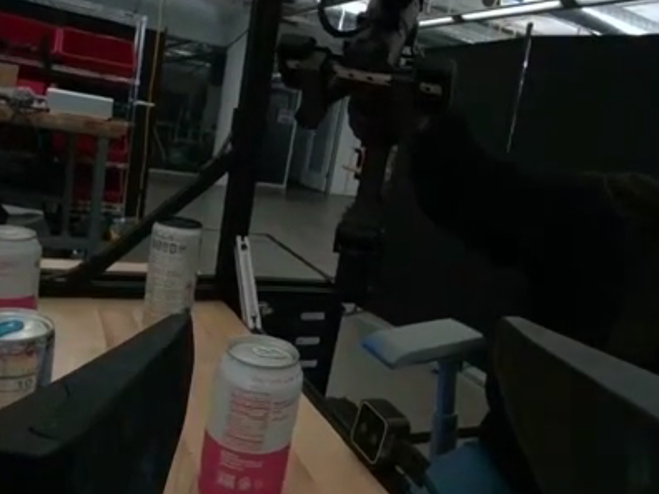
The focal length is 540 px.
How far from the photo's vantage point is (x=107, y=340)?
638 millimetres

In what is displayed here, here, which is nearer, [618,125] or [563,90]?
[618,125]

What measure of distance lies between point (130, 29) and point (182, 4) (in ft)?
2.61

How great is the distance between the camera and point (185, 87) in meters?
4.63

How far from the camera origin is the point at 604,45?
2.37 metres

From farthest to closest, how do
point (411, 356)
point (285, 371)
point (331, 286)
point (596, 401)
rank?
point (331, 286) > point (411, 356) > point (285, 371) > point (596, 401)

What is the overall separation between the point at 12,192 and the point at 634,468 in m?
3.82

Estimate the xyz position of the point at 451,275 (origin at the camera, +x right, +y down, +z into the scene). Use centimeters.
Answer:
(63.1, 14.8, 282.4)

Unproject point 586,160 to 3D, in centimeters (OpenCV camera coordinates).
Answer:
(110.2, -37.1, 235.5)

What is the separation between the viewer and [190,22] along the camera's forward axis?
4590 millimetres

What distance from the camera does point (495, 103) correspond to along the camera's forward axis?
2.85 meters

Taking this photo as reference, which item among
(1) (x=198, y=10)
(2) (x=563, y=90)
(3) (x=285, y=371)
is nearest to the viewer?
(3) (x=285, y=371)

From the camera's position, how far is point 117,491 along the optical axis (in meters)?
0.07

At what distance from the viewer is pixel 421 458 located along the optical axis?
469mm

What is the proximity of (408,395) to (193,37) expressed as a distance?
3.59 meters

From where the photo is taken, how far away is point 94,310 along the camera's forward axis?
0.72 metres

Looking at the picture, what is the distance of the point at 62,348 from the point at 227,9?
4.70 meters

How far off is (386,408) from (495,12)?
176.15 inches

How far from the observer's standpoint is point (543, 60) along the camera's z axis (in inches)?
104.18

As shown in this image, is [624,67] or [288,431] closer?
[288,431]

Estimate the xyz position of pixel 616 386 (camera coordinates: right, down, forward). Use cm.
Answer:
(4.0, 2.0, 7.7)

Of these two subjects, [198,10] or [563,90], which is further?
[198,10]

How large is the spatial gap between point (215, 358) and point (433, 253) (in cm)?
239.3
